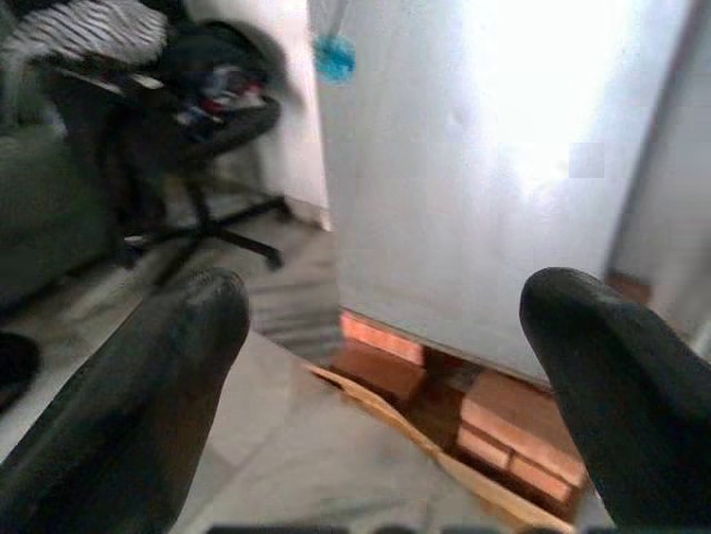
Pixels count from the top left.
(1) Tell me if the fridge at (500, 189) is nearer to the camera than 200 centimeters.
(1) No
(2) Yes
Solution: (2)
